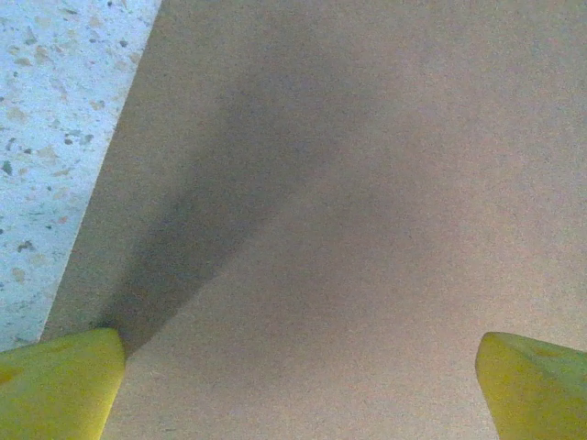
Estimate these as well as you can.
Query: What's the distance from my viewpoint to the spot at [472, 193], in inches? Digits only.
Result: 6.3
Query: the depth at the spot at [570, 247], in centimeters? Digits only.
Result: 19.8
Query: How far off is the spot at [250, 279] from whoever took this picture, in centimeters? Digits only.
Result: 11.3
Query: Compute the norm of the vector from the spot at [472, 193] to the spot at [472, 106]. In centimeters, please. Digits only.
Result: 4.0
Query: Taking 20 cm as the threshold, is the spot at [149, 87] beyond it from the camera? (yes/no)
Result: No
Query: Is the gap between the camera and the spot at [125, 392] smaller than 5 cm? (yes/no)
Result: No
